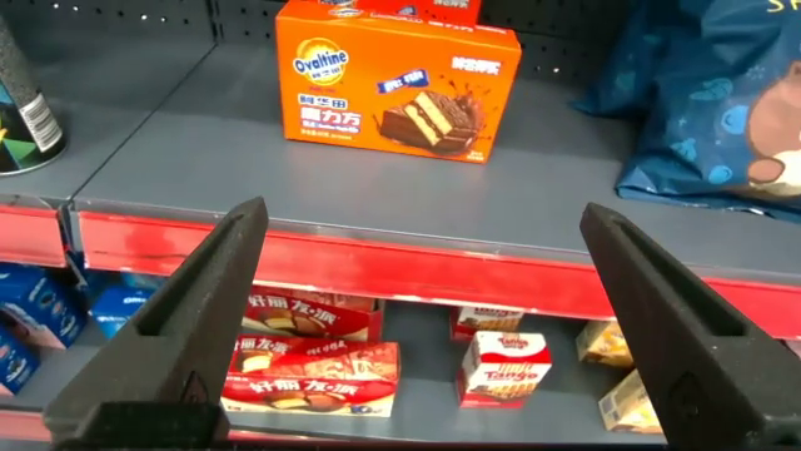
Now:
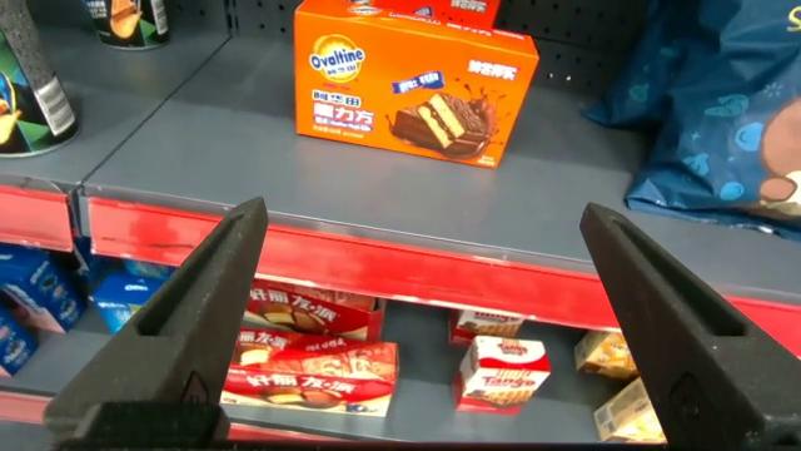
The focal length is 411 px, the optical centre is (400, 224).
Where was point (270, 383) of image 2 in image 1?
[274, 389]
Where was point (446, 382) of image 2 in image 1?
[449, 379]
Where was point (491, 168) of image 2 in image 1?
[480, 163]
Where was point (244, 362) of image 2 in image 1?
[246, 369]
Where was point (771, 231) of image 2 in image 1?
[762, 212]
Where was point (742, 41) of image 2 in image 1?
[724, 25]
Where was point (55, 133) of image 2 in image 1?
[42, 149]
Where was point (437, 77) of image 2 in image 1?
[421, 75]
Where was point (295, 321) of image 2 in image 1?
[296, 325]
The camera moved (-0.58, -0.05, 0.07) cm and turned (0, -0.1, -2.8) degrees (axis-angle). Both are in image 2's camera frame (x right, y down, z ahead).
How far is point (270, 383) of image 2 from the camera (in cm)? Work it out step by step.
Same point in image 1: (274, 389)
Lens distortion: small
Corrected for the turn = (274, 389) rotated by (0, 0.1, 2.8) degrees = (267, 383)
Parallax in x = 267 - 270 = -3 px, too small to triangulate
Depth by eye ≈ 56.1 cm
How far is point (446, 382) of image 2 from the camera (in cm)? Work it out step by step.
Same point in image 1: (449, 379)
Lens distortion: small
Corrected for the turn = (449, 379) rotated by (0, 0.1, 2.8) degrees = (442, 381)
Parallax in x = 442 - 446 = -4 px, too small to triangulate
Depth by eye ≈ 67.1 cm
